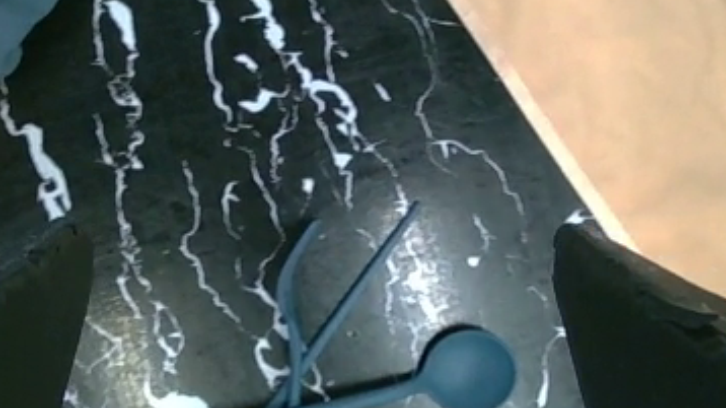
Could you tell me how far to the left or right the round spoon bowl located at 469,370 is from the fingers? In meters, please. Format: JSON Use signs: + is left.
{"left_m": -0.065}
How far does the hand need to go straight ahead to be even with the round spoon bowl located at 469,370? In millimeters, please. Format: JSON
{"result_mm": 79}
